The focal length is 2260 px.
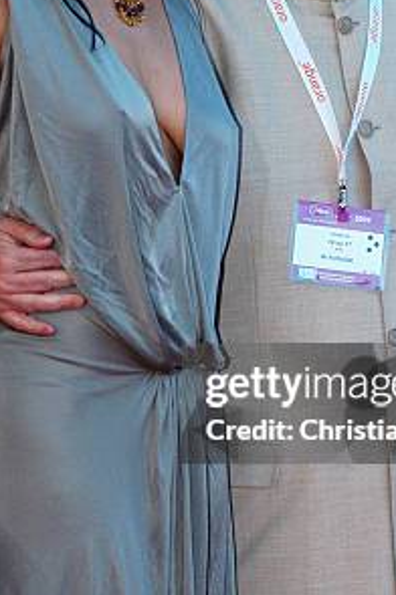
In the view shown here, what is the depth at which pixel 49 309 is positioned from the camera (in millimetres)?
2716

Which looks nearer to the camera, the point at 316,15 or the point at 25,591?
the point at 25,591

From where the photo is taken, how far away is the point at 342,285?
3070 millimetres

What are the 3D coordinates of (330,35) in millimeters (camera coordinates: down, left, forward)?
(-370, -186, 3177)

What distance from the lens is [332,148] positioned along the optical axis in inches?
122

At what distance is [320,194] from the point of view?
3090 mm

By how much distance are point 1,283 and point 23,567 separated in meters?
0.34

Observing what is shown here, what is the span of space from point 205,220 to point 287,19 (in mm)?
480

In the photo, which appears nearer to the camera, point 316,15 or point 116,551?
point 116,551

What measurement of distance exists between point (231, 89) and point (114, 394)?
0.57m

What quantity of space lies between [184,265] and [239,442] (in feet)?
1.29

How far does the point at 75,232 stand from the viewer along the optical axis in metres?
2.71

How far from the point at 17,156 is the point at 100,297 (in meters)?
0.20

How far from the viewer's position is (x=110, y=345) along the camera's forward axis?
107 inches

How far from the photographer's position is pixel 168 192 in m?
2.74

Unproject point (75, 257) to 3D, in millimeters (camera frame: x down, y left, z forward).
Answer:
(-48, 146, 2712)

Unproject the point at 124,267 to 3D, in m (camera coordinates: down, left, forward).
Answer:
(-0.04, 0.09, 2.72)

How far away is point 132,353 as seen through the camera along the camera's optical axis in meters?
2.73

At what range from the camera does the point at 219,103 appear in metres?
2.92

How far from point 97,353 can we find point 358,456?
0.53 meters
